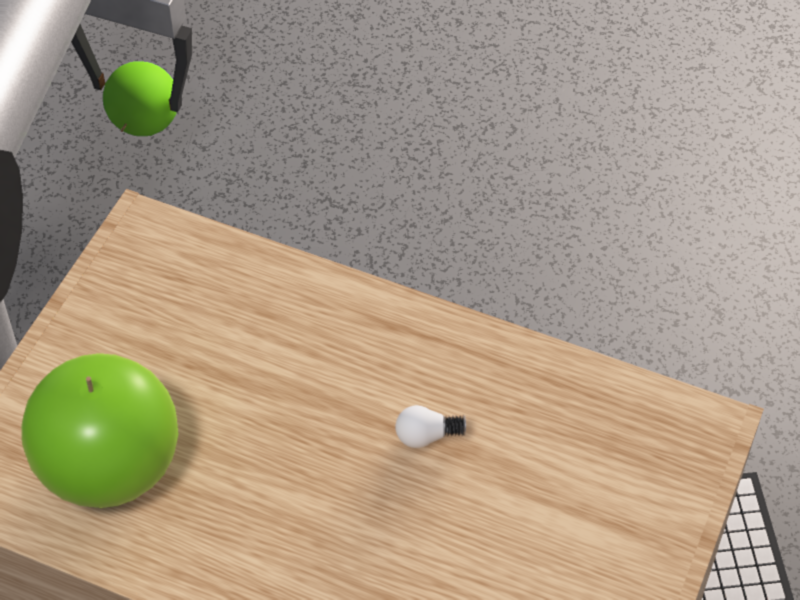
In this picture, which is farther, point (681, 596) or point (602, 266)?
point (602, 266)

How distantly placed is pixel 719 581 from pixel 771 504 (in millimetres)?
112

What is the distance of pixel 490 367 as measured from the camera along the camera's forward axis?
95.3 centimetres

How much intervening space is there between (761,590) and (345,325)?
2.551 feet

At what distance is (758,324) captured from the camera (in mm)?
1813

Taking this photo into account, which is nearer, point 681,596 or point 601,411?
point 681,596

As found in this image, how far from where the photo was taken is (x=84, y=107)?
6.522ft

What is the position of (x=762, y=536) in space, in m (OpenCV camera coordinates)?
(0.344, 0.224, 1.640)

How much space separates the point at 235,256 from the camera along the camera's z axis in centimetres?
99.8

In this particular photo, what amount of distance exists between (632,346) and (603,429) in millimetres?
875

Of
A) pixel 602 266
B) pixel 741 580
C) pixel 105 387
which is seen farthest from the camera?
pixel 602 266

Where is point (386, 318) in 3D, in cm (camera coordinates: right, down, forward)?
(-0.8, 1.0, 97.2)

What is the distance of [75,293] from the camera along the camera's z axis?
3.214 ft

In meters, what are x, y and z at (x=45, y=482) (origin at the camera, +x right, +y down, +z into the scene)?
(-0.177, 0.091, 0.863)

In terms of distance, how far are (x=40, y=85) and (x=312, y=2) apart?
2.827ft

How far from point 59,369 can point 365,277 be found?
0.655ft

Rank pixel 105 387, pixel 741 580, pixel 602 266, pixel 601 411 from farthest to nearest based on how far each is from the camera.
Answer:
pixel 602 266, pixel 741 580, pixel 601 411, pixel 105 387

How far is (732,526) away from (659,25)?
0.699m

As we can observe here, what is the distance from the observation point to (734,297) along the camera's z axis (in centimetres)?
183.4

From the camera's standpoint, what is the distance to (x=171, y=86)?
5.795 ft

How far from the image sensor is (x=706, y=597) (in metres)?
1.600

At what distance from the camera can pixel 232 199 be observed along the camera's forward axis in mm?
1907
